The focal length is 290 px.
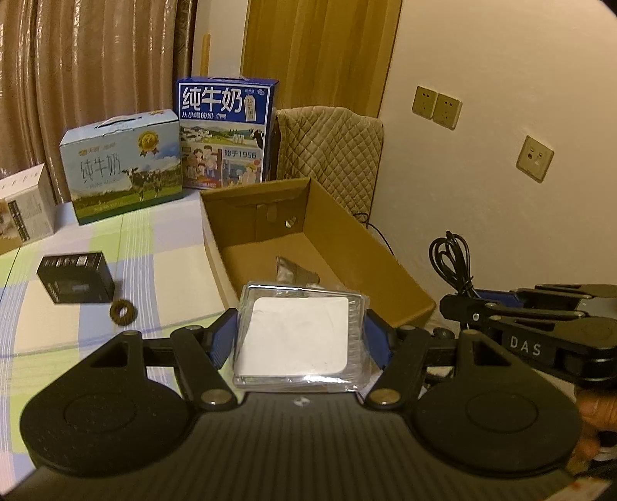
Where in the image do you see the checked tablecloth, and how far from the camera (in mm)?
(162, 246), 528 mm

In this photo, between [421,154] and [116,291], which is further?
[421,154]

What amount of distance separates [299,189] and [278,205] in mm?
50

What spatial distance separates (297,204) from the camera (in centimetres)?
56.2

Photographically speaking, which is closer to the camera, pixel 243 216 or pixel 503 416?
pixel 503 416

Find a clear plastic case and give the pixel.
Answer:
(300, 339)

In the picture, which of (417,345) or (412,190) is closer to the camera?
(417,345)

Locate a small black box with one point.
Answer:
[75, 277]

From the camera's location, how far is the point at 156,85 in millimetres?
1148

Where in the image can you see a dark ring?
(123, 312)

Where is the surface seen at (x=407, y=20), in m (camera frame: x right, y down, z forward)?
(0.347, -0.734, 0.679)

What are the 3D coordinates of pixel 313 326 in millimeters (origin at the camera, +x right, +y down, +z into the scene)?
(6, 40, 137)

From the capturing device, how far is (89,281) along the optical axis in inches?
14.15

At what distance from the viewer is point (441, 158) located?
2.509 ft

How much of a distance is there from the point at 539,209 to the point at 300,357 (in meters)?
0.728

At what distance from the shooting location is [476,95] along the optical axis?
0.597 meters

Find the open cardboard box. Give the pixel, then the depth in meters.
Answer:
(360, 263), 0.455 meters

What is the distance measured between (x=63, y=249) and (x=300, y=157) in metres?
0.672

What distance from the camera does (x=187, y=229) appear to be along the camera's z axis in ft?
1.895

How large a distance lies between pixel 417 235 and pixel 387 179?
22.9 centimetres

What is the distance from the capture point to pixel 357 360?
4.98 inches

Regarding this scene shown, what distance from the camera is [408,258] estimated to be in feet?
3.200
